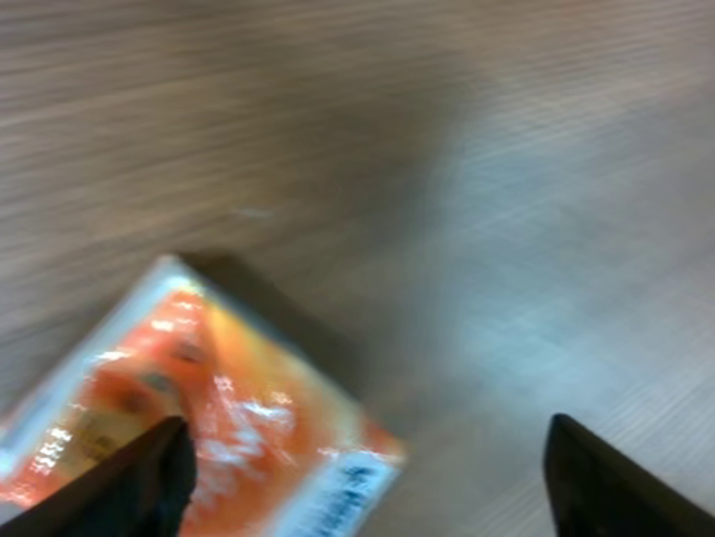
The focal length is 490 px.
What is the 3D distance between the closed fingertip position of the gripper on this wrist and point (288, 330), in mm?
45

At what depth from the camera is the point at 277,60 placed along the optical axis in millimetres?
118

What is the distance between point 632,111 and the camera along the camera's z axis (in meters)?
0.18

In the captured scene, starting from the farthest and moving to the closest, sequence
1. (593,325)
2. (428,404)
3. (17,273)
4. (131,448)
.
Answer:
(593,325) > (428,404) > (17,273) > (131,448)

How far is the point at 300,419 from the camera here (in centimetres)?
10.8

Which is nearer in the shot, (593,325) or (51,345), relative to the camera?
(51,345)

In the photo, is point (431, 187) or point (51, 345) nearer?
point (51, 345)

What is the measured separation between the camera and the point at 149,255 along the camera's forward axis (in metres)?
0.11

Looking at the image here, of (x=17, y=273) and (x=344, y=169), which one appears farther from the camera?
(x=344, y=169)

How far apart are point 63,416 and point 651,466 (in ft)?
0.86

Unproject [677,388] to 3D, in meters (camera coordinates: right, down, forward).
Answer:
(0.163, 0.061, 0.240)

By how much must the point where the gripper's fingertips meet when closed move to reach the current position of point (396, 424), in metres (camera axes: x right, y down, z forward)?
(0.011, 0.016, 0.060)

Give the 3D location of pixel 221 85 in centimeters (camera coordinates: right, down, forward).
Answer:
(-3.2, -4.2, 11.3)

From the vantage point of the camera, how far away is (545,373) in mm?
187

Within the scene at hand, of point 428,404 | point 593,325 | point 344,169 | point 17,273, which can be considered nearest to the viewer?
point 17,273

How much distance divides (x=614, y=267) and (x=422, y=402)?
4.06 inches

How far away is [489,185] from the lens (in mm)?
157

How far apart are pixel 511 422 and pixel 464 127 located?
11.1 centimetres

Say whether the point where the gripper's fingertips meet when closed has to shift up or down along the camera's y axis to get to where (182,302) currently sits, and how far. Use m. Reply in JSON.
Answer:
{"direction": "up", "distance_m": 0.027}

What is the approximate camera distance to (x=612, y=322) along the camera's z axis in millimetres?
203

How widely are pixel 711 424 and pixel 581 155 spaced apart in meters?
0.20

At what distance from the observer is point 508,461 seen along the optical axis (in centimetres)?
18.6

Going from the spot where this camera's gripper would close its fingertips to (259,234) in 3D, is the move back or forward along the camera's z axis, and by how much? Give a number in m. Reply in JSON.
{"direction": "forward", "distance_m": 0.028}

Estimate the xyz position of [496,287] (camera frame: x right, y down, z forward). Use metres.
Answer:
(0.048, 0.006, 0.166)

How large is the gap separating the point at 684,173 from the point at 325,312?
18.0 cm

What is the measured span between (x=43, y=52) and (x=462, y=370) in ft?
0.47

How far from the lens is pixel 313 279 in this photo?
13.3 cm
